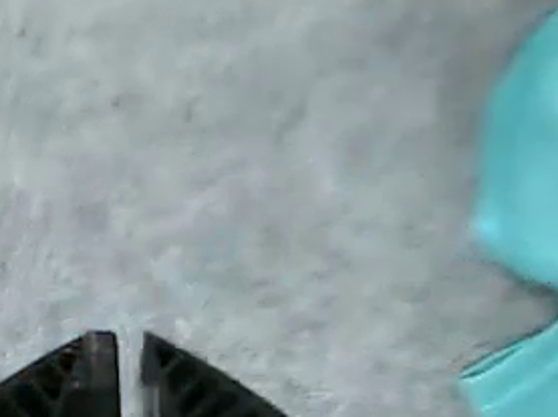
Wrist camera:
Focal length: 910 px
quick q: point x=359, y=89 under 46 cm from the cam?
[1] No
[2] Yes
2
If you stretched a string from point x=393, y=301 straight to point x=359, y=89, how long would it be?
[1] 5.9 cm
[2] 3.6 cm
1
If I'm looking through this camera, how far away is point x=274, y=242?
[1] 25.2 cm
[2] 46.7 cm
1
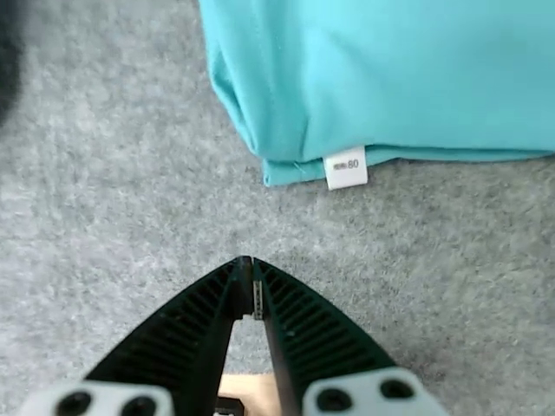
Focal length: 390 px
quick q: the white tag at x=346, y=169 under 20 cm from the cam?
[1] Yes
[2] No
1
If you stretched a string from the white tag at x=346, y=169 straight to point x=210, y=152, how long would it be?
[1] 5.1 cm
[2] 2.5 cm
1
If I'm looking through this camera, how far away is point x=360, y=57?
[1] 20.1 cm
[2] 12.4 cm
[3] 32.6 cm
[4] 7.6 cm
2
